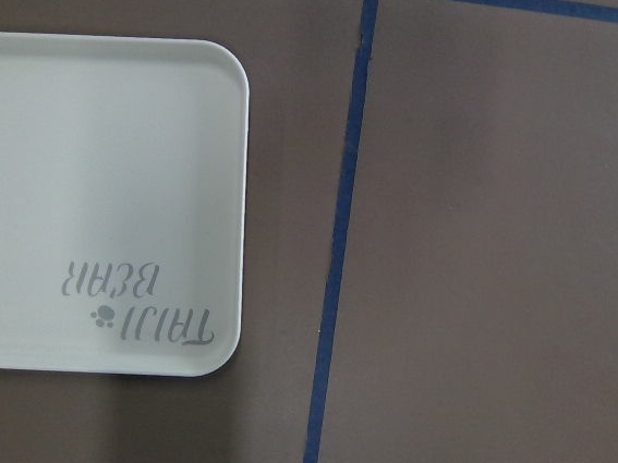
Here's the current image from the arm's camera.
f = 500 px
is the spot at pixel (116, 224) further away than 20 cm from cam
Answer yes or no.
yes

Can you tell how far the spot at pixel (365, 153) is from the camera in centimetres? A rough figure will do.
around 35 cm

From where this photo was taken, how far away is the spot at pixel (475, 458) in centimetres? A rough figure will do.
around 36 cm

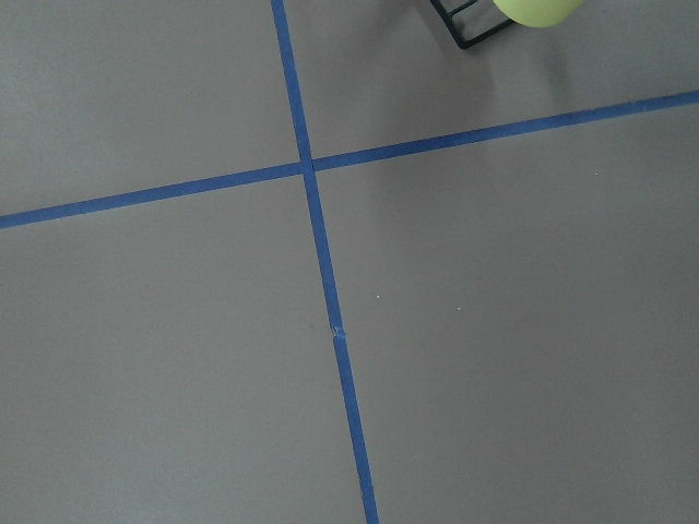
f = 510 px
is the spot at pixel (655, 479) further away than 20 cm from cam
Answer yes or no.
yes

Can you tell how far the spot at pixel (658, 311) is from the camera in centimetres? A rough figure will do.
around 41 cm

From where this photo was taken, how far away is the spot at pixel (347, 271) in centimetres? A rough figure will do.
around 41 cm

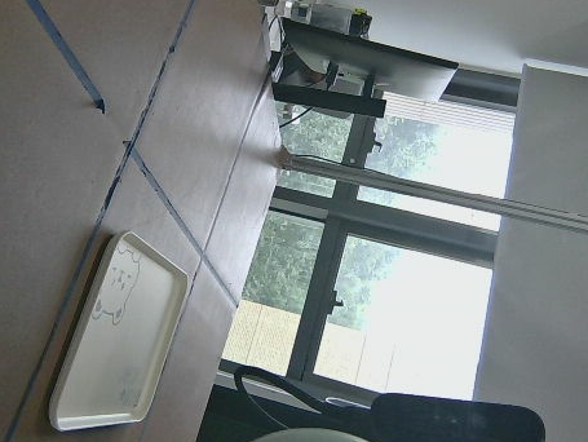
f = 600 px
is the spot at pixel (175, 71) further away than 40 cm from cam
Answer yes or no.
yes

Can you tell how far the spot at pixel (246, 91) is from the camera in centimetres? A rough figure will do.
around 106 cm

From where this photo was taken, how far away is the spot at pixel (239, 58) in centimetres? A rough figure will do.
around 97 cm

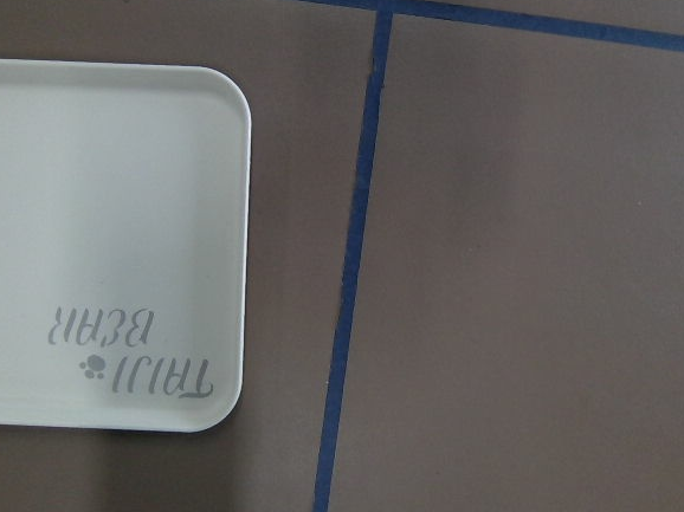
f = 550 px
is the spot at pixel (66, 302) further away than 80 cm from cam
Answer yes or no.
no

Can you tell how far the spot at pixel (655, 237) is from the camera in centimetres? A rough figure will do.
around 36 cm

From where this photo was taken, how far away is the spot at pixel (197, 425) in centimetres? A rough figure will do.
around 34 cm

